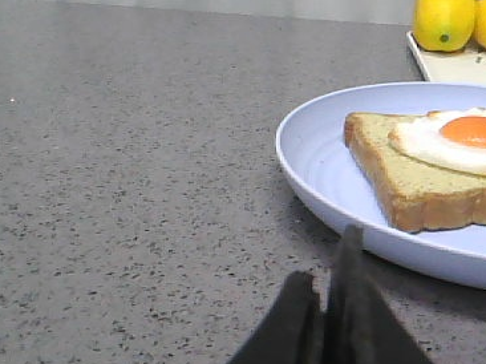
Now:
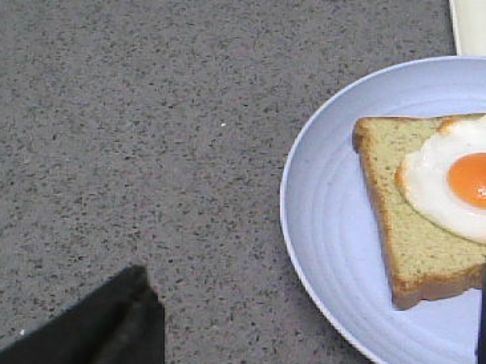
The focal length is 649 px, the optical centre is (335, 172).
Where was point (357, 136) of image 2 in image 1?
[350, 123]
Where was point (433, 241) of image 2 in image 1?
[431, 175]
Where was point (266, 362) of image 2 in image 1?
[256, 274]
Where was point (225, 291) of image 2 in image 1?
[213, 229]
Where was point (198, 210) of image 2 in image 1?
[188, 180]
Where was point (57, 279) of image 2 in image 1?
[32, 216]
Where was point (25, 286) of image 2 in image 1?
out of view
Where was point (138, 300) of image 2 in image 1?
on the gripper
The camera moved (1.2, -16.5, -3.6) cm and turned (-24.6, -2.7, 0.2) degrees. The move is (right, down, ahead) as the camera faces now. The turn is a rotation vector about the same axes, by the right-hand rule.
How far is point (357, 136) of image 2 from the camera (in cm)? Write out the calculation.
Match in image 1: (350, 123)
Lens distortion: small
Without the rotation = (350, 123) rotated by (24.6, 2.7, -0.2) degrees = (385, -187)
Disparity in y = -187 − 136 = -323 px
Pixels from centre = -187 − 172 = -359 px
Depth = (focal length × move down − pixels from centre × move ahead) ÷ disparity = (649 × (-16.5) − (-359) × (-3.6)) ÷ (-323) = (-10708.5 − 1292.4) ÷ (-323) = -12000.9 ÷ (-323) = 37.2 cm
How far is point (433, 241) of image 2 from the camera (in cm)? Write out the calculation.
Match in image 1: (431, 175)
Lens distortion: small
Without the rotation = (431, 175) rotated by (24.6, 2.7, -0.2) degrees = (474, -123)
Disparity in y = -123 − 241 = -364 px
Pixels from centre = -123 − 172 = -295 px
Depth = (focal length × move down − pixels from centre × move ahead) ÷ disparity = (649 × (-16.5) − (-295) × (-3.6)) ÷ (-364) = (-10708.5 − 1062) ÷ (-364) = -11770.5 ÷ (-364) = 32.3 cm
